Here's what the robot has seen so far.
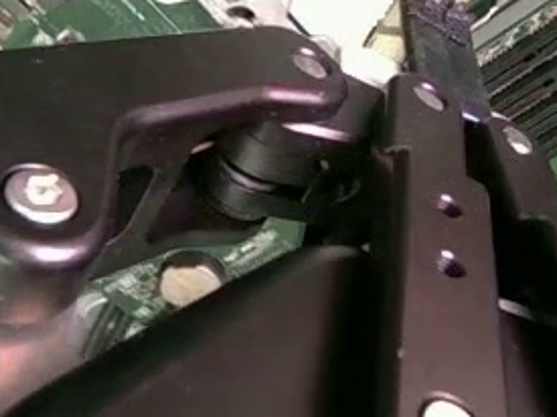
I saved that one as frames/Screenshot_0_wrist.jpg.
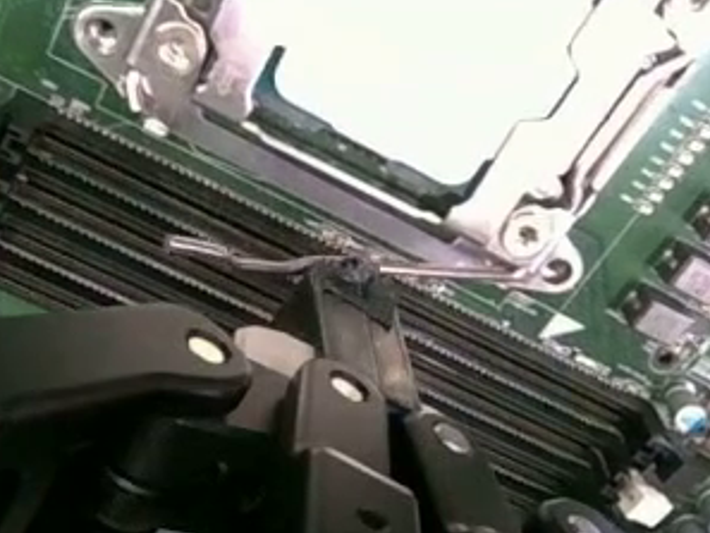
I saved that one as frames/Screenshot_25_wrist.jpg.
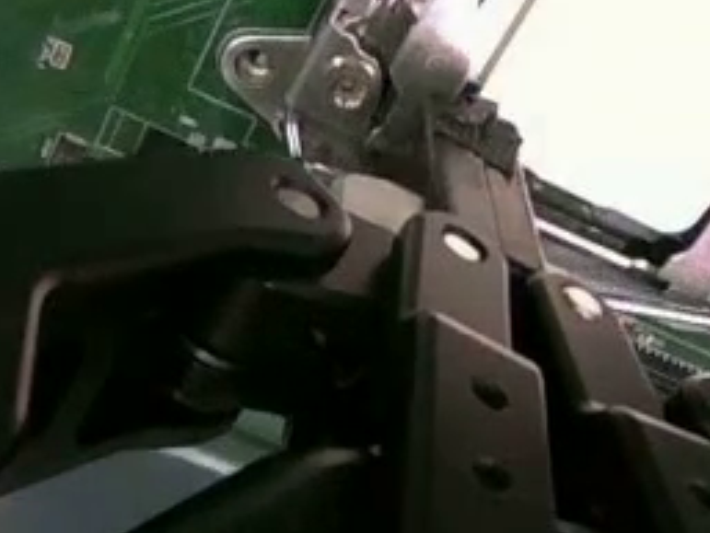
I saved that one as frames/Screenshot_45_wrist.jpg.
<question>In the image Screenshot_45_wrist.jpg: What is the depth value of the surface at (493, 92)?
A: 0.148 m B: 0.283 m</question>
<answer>A</answer>
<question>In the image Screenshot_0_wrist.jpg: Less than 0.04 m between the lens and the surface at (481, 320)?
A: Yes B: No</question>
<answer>B</answer>
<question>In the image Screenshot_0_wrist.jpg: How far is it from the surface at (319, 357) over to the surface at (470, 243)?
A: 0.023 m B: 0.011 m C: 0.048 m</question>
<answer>A</answer>
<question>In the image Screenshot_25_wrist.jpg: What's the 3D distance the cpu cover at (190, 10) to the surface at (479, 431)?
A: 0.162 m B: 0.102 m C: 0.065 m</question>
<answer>B</answer>
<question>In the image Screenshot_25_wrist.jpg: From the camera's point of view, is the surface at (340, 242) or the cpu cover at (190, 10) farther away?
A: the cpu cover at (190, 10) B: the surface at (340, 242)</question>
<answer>B</answer>
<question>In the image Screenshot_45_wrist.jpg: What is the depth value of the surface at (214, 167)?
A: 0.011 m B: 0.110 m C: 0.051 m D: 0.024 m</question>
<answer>B</answer>
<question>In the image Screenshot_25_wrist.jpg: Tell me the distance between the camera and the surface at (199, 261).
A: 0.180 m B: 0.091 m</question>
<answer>A</answer>
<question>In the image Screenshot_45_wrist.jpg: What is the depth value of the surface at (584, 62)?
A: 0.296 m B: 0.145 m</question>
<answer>B</answer>
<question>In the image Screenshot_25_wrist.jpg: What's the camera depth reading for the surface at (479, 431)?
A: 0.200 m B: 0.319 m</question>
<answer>A</answer>
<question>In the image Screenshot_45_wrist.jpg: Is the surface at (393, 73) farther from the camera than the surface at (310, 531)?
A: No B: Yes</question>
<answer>B</answer>
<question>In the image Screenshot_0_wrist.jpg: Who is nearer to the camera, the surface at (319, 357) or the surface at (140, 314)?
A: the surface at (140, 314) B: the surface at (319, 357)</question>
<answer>B</answer>
